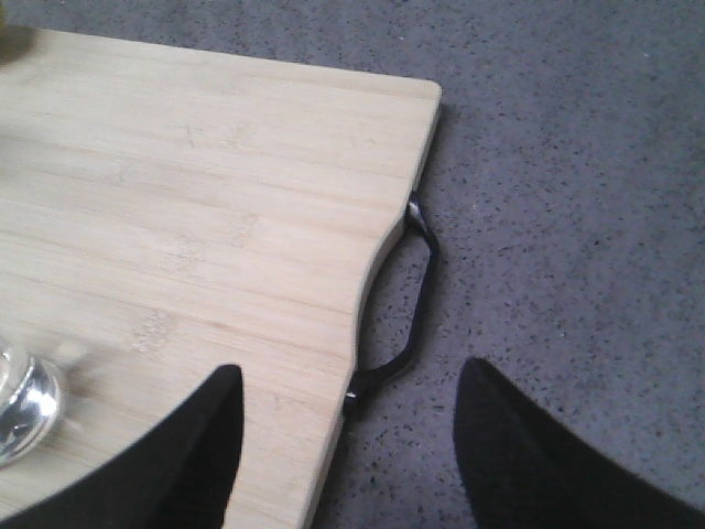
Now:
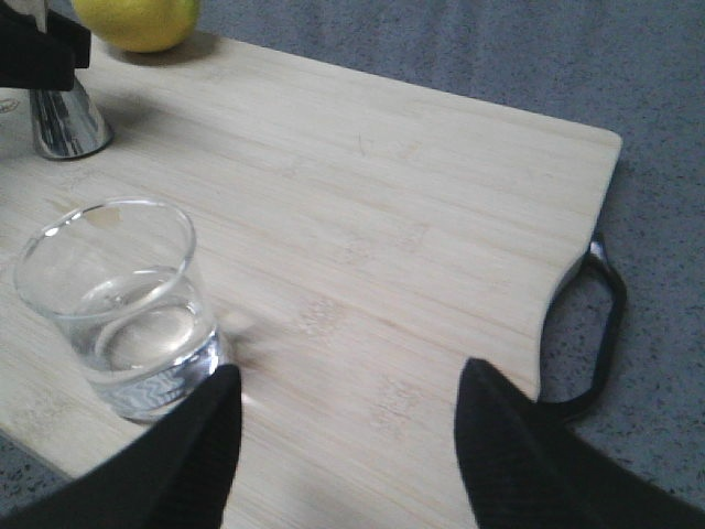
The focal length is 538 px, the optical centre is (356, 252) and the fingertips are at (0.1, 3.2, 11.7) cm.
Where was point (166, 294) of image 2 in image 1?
out of view
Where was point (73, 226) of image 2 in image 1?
out of view
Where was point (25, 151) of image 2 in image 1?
out of view
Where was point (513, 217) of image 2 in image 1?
[337, 192]
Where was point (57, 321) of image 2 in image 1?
out of view
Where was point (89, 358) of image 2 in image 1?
out of view
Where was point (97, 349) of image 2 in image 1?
out of view
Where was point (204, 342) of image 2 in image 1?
[23, 382]
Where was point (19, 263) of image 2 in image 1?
out of view
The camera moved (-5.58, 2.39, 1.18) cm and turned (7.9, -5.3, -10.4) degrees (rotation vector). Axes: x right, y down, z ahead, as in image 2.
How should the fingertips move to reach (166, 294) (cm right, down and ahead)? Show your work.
Same point in image 1: out of view, so can't triangulate
Depth by eye ≈ 14.8 cm
Right of the camera = (x − centre x) × depth ÷ focal length = (166 − 356) × 14.8 ÷ 538 = -5.2 cm
Down from the camera = (y − centre y) × depth ÷ focal length = (294 − 252) × 14.8 ÷ 538 = 1.2 cm
From the fingertips = (right, down, depth) − fingertips = (-5.2, 1.2, 14.8) − (0.1, 3.2, 11.7) = (-5.3, -2.0, 3.1) cm
Is that point where the fingertips would close? no
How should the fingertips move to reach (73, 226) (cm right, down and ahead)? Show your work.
Same point in image 1: out of view, so can't triangulate
Depth by eye ≈ 16.8 cm
Right of the camera = (x − centre x) × depth ÷ focal length = (73 − 356) × 16.8 ÷ 538 = -8.8 cm
Down from the camera = (y − centre y) × depth ÷ focal length = (226 − 252) × 16.8 ÷ 538 = -0.8 cm
From the fingertips = (right, down, depth) − fingertips = (-8.8, -0.8, 16.8) − (0.1, 3.2, 11.7) = (-8.9, -4.0, 5.1) cm
Is that point where the fingertips would close? no
